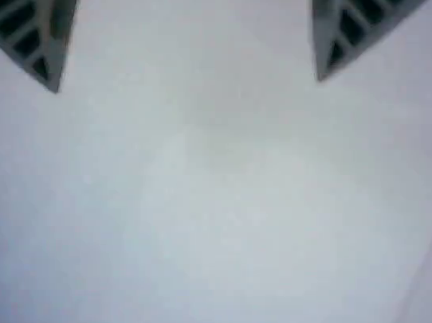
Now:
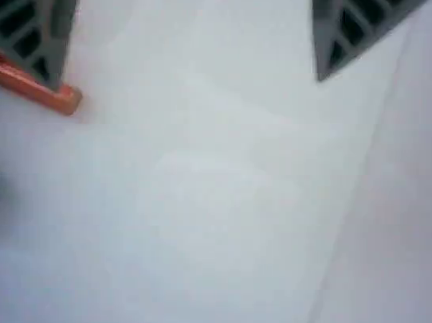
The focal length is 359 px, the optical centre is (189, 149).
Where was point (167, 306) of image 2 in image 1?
[173, 235]
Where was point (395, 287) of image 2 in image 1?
out of view
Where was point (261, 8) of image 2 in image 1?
out of view
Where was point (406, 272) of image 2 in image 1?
out of view
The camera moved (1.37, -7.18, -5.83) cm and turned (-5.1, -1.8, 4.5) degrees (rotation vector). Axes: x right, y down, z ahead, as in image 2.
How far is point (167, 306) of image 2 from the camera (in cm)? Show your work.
Match in image 1: (173, 235)
Lens distortion: small
Without the rotation = (173, 235) rotated by (5.1, 1.8, -4.5) degrees = (190, 202)
Shift in y = 202 − 306 = -104 px
Pixels from centre = 202 − 149 = 53 px
Depth = (focal length × move down − pixels from centre × move ahead) ÷ shift = (359 × (-7.18) − 53 × (-5.83)) ÷ (-104) = (-2577.62 − (-308.99)) ÷ (-104) = -2268.63 ÷ (-104) = 21.8 cm
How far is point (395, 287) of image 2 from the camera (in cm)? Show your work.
Match in image 1: out of view, so can't triangulate
Estimated depth ≈ 22.6 cm
